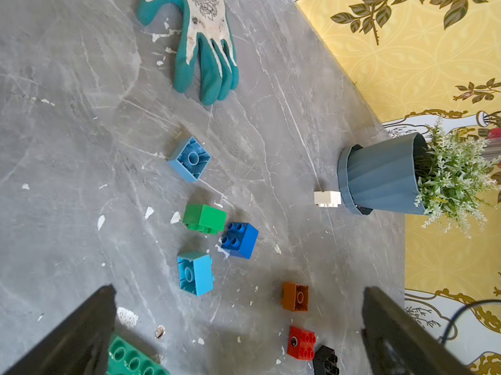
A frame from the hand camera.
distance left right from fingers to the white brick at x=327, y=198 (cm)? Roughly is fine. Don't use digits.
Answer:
Fifteen centimetres right
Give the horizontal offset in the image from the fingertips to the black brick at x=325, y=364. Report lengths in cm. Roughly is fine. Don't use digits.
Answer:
Thirteen centimetres right
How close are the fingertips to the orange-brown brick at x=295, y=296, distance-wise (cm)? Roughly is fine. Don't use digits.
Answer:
Thirty centimetres
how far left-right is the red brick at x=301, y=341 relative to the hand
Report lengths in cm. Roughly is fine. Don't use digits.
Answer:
Nine centimetres right
